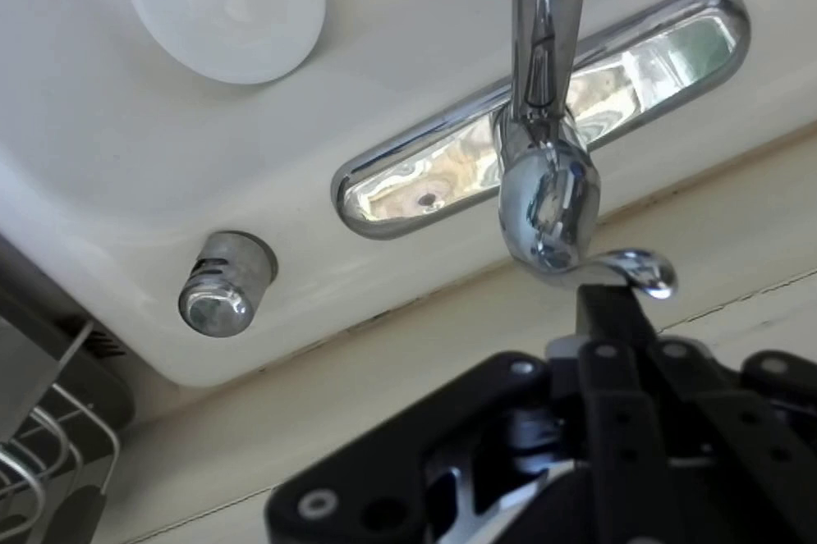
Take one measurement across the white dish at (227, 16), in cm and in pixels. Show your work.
Actual size: about 13.0 cm
Edges: (141, 21), (323, 21)
Size in pixels = 323 - 141 = 182 px
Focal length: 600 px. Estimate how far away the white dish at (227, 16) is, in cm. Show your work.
Depth = focal length * actual size / size in pixels = 600 * 13.0 / 182 = 42.9 cm
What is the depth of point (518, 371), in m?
0.117
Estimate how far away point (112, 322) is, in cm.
39.8
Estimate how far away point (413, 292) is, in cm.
40.2
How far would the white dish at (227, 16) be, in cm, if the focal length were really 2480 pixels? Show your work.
Depth = focal length * actual size / size in pixels = 2480 * 13.0 / 182 = 177.1 cm
